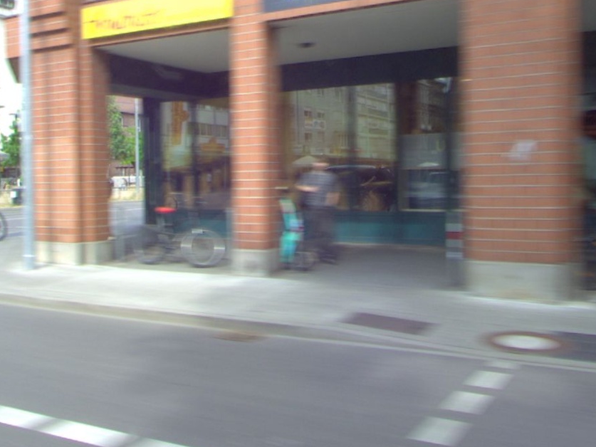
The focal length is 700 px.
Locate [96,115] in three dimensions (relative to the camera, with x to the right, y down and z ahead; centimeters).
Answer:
(-350, -179, 1180)

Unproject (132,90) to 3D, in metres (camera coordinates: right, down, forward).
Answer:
(-3.29, -2.53, 13.57)

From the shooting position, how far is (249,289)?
9474mm

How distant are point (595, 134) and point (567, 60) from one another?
400 cm

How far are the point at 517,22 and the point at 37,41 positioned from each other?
7.88 meters

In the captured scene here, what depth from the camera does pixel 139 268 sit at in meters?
11.4

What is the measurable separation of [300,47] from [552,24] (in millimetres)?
5023

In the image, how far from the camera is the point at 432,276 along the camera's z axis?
10.3 m

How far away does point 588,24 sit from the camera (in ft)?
36.7

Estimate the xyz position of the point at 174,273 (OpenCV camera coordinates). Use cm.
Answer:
(-194, 76, 1082)

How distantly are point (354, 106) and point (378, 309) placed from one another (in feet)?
21.0

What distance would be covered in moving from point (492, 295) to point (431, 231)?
460 cm

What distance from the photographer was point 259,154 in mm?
10259

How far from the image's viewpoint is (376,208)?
13.8 m

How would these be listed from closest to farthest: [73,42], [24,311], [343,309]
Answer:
1. [343,309]
2. [24,311]
3. [73,42]

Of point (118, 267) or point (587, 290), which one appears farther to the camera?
point (118, 267)

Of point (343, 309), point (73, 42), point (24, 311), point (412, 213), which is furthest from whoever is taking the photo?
point (412, 213)

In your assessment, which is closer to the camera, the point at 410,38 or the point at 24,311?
the point at 24,311

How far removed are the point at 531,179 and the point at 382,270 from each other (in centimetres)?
301

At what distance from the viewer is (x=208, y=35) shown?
35.9 ft

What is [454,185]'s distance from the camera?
13037 millimetres

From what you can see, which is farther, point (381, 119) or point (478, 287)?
point (381, 119)

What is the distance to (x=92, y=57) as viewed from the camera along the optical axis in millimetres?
11654
